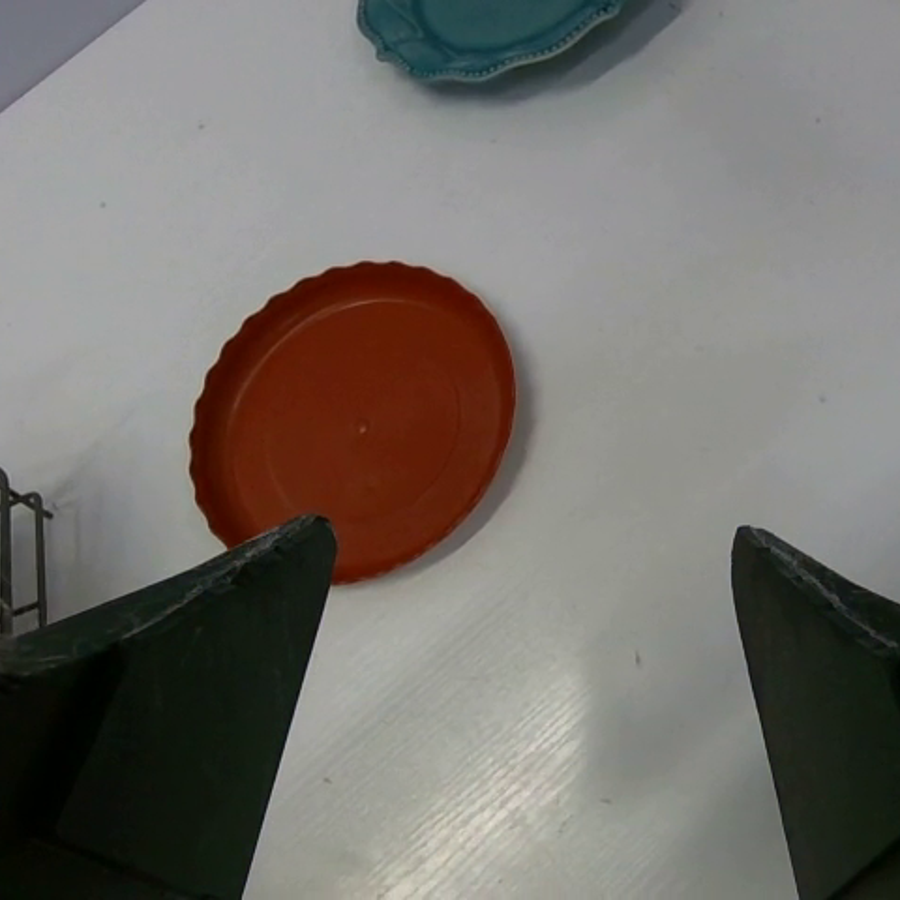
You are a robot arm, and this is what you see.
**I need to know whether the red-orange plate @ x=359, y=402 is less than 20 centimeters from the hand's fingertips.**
no

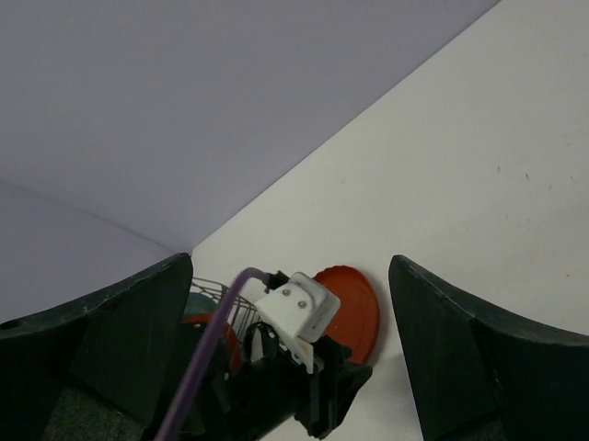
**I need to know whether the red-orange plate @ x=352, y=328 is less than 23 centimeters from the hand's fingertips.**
no

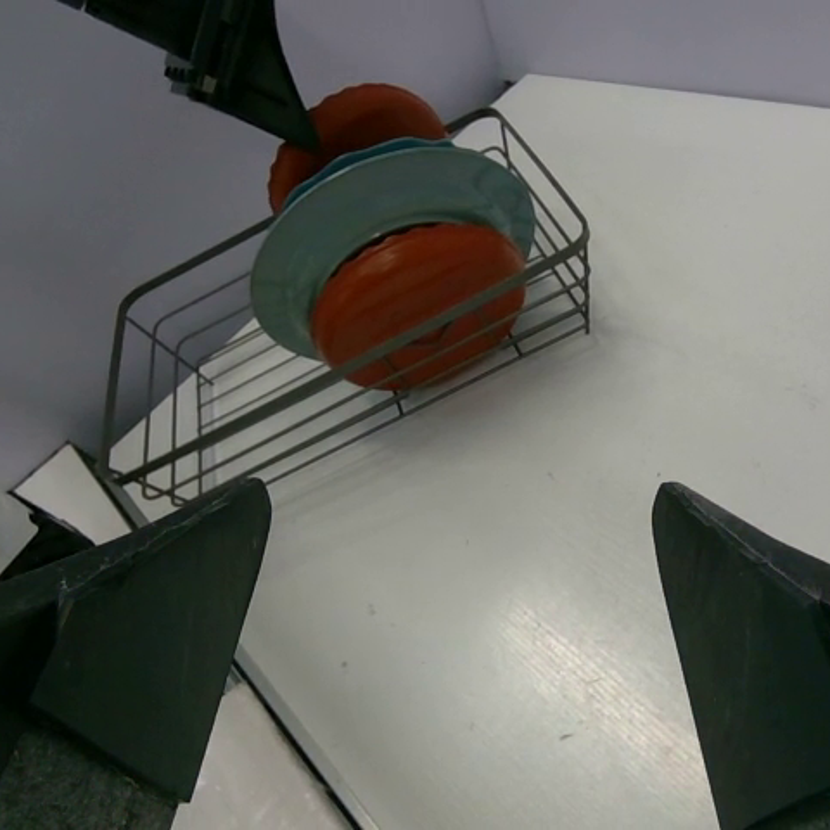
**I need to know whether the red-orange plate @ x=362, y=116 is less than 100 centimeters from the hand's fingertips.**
yes

